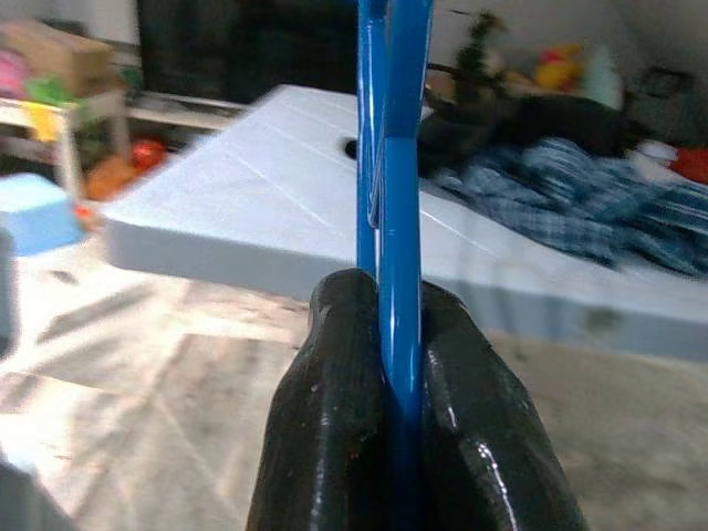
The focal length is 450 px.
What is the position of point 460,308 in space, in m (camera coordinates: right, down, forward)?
(0.018, 0.008, 0.079)

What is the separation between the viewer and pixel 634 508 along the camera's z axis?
3.291ft

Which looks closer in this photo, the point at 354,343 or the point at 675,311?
the point at 354,343

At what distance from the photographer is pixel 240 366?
1210 millimetres

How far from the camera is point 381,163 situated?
0.084 metres

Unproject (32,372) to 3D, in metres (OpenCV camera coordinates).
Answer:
(-0.803, 0.268, 1.107)

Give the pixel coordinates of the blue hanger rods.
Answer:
(389, 133)

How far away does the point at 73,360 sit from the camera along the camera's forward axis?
115.7cm

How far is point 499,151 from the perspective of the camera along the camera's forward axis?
1.489 ft

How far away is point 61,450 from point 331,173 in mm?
889

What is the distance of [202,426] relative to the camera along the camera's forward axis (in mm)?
1037

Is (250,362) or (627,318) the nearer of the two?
(627,318)

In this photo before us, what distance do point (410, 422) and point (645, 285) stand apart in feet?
1.337

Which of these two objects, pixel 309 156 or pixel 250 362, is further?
pixel 250 362

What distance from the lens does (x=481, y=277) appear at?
1.161ft

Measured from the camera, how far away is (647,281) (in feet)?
1.304

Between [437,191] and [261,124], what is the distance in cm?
30.7

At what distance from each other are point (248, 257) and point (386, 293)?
0.282 meters
